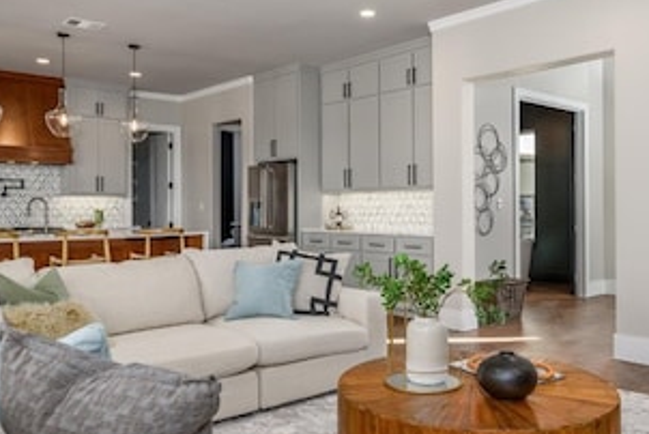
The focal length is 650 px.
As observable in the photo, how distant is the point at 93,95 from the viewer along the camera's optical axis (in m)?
8.87

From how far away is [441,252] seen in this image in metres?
5.98

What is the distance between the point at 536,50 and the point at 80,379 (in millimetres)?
4643

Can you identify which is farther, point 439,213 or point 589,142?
point 589,142

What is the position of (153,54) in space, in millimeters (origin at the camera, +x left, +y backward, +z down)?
(1890, -7290, -1815)

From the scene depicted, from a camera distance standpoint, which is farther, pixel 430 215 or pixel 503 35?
pixel 430 215

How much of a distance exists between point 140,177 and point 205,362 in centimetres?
761

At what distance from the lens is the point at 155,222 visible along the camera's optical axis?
1025 centimetres

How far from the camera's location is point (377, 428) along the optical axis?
2.34m

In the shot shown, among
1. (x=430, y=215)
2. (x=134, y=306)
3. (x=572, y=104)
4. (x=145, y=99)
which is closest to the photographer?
(x=134, y=306)

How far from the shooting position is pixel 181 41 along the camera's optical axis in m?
6.71

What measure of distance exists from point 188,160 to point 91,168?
4.86ft

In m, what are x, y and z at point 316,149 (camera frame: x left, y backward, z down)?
(0.08, -7.65, -0.81)

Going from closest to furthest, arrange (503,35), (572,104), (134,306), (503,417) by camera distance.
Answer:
(503,417)
(134,306)
(503,35)
(572,104)

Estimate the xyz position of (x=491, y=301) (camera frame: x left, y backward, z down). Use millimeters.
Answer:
(-679, -2598, 342)

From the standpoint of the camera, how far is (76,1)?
538 centimetres

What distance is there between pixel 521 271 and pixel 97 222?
4.82 metres

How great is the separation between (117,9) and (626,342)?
4889mm

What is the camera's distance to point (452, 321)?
5.97m

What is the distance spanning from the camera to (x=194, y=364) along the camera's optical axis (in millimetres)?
3228

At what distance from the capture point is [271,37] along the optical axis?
647 cm

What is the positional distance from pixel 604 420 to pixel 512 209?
469cm

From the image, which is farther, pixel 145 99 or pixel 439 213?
pixel 145 99
